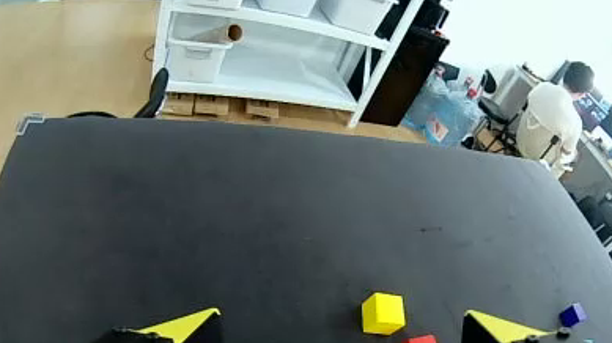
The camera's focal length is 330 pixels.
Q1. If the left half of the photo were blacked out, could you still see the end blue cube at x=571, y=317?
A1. yes

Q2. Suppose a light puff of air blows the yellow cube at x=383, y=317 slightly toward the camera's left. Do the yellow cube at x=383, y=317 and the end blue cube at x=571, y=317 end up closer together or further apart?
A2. further apart

